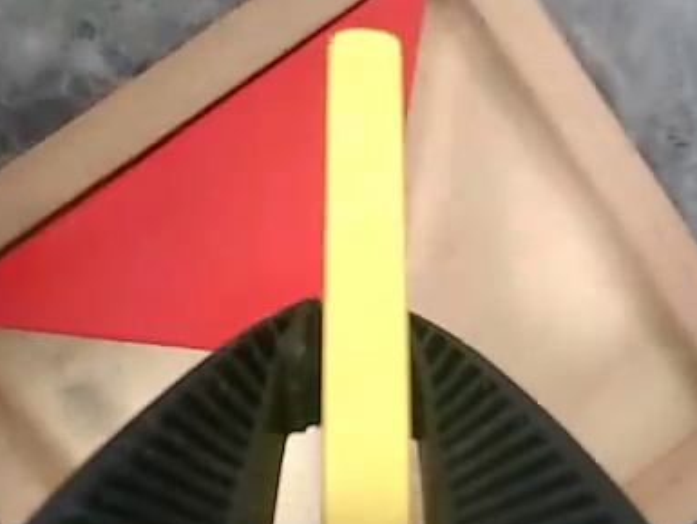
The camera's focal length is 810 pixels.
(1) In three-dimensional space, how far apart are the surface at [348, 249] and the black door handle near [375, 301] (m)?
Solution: Not in this picture.
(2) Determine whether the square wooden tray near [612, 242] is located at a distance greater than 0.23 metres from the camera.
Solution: No.
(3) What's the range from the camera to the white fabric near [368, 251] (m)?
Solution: Not found.
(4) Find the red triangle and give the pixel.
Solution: [212, 231]
